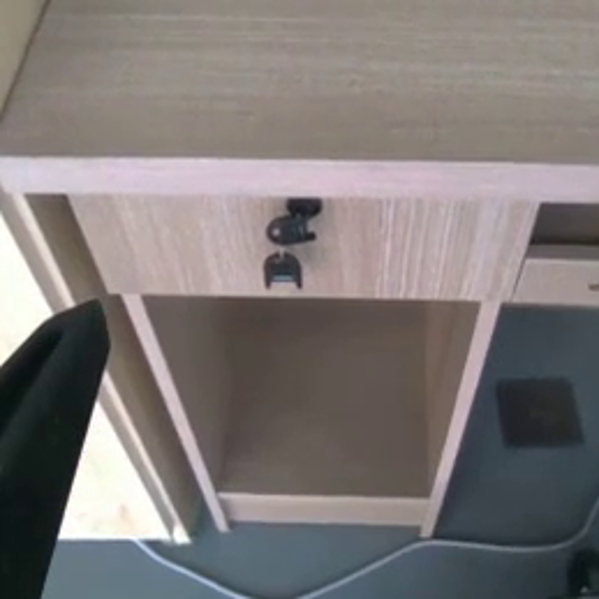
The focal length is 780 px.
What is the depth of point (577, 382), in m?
1.224
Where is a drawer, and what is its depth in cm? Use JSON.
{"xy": [403, 248], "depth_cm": 53.4}
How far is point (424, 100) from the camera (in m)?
0.480
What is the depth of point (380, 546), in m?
1.091
